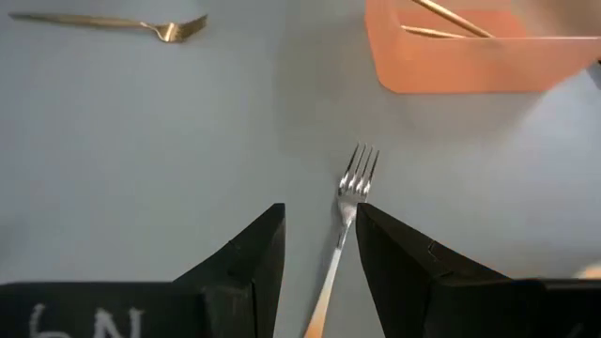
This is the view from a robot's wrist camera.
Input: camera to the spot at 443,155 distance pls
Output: ~24.2 centimeters
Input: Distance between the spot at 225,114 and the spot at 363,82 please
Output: ~12.3 centimeters
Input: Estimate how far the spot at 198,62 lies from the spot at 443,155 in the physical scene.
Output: ~22.1 centimeters
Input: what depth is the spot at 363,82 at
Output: ~26.9 centimeters
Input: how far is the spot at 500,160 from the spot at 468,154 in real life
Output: ~2.6 centimeters
